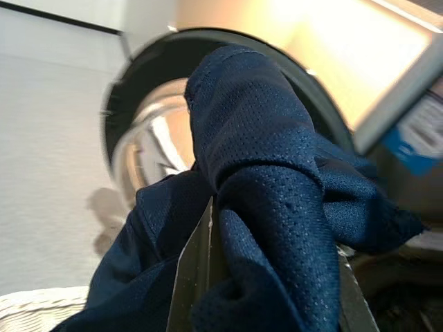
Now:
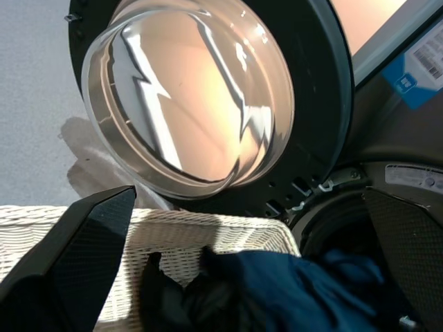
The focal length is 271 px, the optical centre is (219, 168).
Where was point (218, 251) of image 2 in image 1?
hidden
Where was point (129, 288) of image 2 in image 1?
out of view
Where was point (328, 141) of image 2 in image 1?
hidden
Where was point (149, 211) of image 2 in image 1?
hidden
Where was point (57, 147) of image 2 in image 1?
[86, 218]
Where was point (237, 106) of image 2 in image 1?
hidden
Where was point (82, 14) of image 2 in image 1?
[117, 110]
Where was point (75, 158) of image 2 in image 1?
[101, 227]
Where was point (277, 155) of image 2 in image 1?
hidden
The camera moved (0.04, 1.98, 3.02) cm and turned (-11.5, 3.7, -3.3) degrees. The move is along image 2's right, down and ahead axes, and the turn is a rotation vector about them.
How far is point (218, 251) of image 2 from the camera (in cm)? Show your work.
Same point in image 1: hidden, so can't triangulate
Estimated depth ~ 43.4 cm
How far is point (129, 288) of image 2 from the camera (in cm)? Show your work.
Same point in image 1: out of view, so can't triangulate
Estimated depth ~ 30.7 cm
